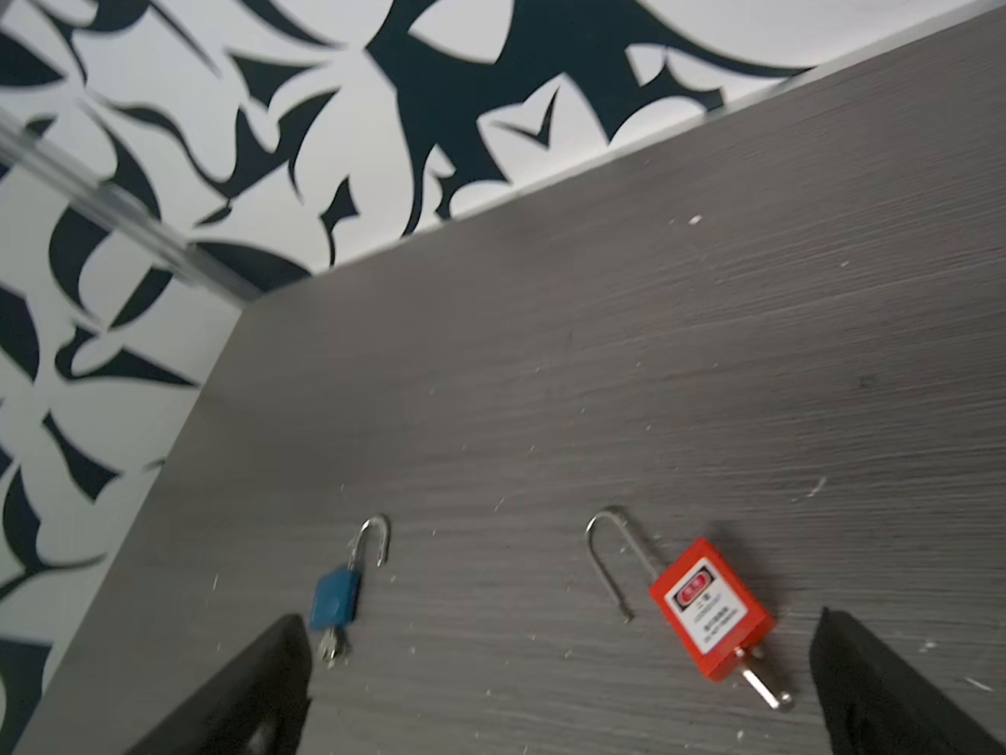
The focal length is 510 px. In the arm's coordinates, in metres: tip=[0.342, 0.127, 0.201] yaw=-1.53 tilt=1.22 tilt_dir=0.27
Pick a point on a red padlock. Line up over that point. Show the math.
Red padlock: pixel (718, 618)
Spot straight below the gripper: (790, 725)
Gap right in the picture: about -0.016 m
Gap up in the picture: about 0.038 m
Picture right, in the arm's axes = (cos(yaw), sin(yaw)) = (cos(-1.53), sin(-1.53)) = (0.041, -0.999)
Picture up, in the arm's axes = (-sin(yaw), cos(yaw)) = (0.999, 0.041)
Move = gap right * picture right + gap up * picture up = -0.016 * (0.041, -0.999) + 0.038 * (0.999, 0.041) = (0.037, 0.018) m
Goal = tip + move = (0.342, 0.127) + (0.037, 0.018) = (0.379, 0.145) m
Length of the move = sqrt(0.037^2 + 0.018^2) = 0.041 m
Lined up already (within 0.02 m)? 0.041 >= 0.02, so no
